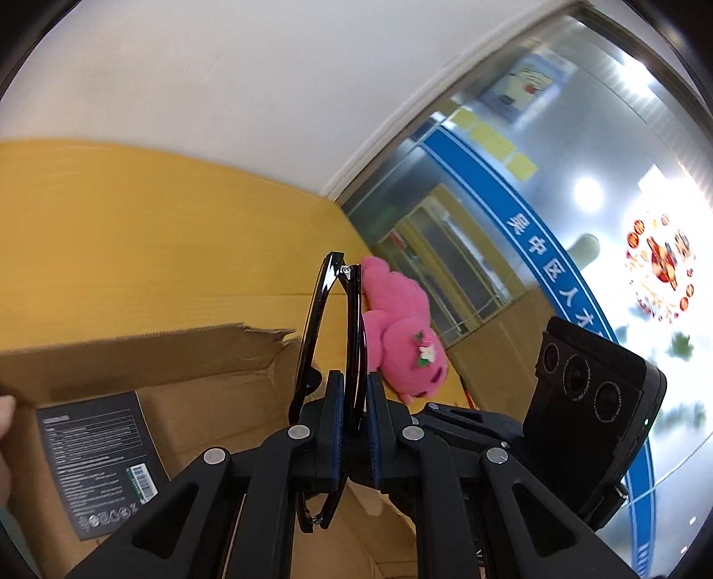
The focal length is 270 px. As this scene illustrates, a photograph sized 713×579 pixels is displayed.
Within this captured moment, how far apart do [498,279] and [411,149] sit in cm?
51.4

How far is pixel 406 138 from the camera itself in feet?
2.492

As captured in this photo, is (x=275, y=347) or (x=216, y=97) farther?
(x=216, y=97)

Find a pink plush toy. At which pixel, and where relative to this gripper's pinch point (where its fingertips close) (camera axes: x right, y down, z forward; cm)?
(401,339), offset (8.5, 2.1, 34.1)

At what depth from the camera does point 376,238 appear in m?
0.934

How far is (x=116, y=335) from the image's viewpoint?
21.7 centimetres

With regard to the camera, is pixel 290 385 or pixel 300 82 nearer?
pixel 290 385

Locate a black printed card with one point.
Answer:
[95,459]

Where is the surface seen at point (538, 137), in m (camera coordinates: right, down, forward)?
(0.552, -0.502, 0.556)

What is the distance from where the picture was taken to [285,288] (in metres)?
0.464

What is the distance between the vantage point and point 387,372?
472mm

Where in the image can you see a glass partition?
(557,178)

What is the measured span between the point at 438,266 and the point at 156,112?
0.850 metres

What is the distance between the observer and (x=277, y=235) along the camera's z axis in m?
0.543

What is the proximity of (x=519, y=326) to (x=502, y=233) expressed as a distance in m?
0.263

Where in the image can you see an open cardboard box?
(155,352)

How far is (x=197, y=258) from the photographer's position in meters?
0.362

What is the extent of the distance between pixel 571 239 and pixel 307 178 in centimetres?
79.3

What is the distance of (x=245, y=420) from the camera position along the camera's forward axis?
0.883 ft

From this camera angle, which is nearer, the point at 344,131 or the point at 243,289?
the point at 243,289

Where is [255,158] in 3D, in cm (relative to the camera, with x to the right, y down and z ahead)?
(-25.2, -38.6, 60.7)
